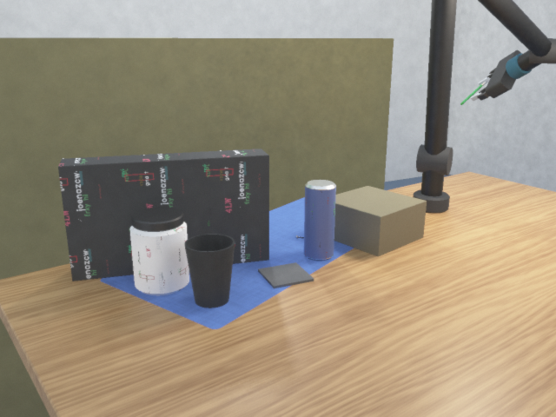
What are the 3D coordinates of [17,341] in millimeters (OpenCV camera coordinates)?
(-335, 172, 711)

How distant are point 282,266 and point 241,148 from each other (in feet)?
2.070

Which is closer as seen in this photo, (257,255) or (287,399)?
(287,399)

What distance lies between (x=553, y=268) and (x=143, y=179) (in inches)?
27.41

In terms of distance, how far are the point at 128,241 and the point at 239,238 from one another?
180mm

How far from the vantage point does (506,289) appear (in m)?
0.841

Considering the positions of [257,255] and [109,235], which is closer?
[109,235]

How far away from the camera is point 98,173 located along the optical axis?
0.829m

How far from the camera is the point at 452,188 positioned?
139.3 cm

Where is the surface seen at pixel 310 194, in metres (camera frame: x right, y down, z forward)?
(0.055, -0.024, 0.912)

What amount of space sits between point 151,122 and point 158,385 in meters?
0.822

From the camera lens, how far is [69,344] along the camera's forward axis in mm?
696

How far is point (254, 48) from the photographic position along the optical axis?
4.678ft

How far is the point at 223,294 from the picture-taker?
0.785m

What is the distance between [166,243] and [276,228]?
1.144 feet

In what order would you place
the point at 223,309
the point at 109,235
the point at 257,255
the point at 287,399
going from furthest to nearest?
the point at 257,255 > the point at 109,235 > the point at 223,309 > the point at 287,399

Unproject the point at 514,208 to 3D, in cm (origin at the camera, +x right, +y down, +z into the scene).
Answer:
(53.8, 0.1, 122.9)

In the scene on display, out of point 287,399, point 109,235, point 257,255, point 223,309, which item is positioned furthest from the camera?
point 257,255

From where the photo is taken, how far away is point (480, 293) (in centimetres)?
82.9

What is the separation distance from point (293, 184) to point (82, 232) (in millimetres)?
851

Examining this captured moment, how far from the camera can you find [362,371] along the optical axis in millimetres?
638

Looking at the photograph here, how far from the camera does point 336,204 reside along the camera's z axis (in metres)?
1.012
